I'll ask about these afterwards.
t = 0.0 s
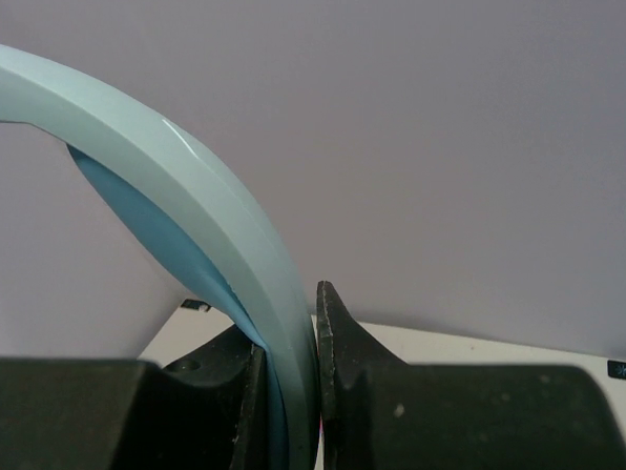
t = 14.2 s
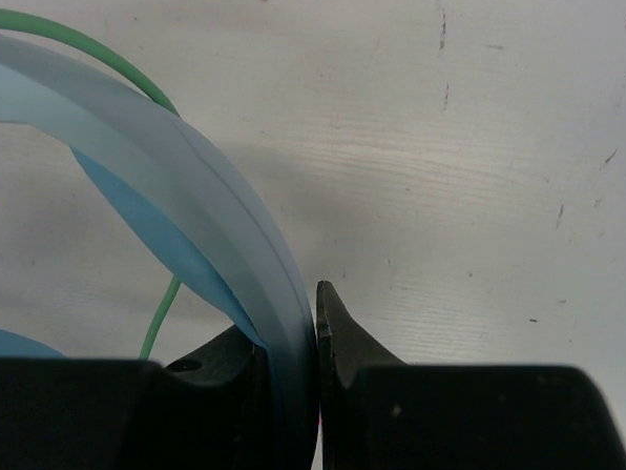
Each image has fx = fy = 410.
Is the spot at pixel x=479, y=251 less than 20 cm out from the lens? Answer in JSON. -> {"result": false}
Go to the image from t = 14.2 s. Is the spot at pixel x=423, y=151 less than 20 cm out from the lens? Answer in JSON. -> {"result": false}
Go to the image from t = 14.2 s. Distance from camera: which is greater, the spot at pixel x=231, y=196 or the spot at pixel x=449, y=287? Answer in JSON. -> {"result": "spot at pixel x=449, y=287"}
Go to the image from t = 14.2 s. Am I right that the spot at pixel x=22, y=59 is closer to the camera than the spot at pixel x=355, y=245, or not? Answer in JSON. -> {"result": true}
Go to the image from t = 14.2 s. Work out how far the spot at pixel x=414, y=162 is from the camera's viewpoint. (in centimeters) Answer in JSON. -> {"result_cm": 25.8}
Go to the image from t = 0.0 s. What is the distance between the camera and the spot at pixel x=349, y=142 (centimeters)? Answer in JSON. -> {"result_cm": 60.8}
